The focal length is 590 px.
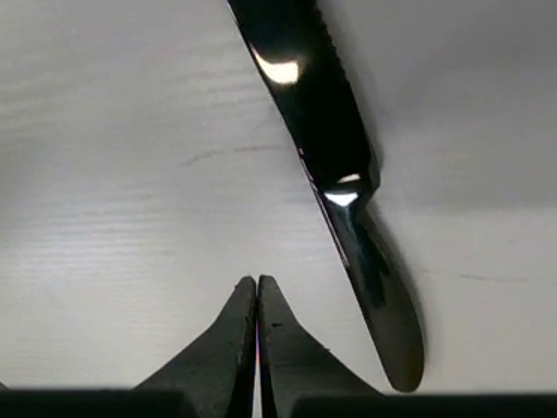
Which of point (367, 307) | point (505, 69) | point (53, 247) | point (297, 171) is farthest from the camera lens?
point (53, 247)

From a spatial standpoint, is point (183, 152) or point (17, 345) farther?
point (17, 345)

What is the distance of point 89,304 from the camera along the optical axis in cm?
23.6

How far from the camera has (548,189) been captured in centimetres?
15.0

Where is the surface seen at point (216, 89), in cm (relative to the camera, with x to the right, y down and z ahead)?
(-1.6, -3.1, 15.0)

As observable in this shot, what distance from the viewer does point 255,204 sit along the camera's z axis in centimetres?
17.6

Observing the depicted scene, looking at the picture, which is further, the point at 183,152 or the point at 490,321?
the point at 490,321

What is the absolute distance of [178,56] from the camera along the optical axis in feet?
0.476

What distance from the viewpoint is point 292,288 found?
7.87 inches

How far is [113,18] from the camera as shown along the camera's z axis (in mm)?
141

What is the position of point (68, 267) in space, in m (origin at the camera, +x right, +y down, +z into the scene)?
(-0.080, 0.022, 0.220)

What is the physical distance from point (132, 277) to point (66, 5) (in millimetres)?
106

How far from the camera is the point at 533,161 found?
14.5 centimetres

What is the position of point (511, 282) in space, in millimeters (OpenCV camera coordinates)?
(70, 22, 176)

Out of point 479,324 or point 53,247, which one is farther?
point 53,247

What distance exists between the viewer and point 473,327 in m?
0.194

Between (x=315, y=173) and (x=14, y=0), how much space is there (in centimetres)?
8.7

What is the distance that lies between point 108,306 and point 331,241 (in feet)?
0.342

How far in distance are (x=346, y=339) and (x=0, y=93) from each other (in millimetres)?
141

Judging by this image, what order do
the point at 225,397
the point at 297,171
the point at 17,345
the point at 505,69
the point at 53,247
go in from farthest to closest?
the point at 17,345 → the point at 53,247 → the point at 297,171 → the point at 505,69 → the point at 225,397

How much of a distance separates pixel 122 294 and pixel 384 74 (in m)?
0.138

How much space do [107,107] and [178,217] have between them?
0.044 metres

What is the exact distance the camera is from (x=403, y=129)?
0.147m
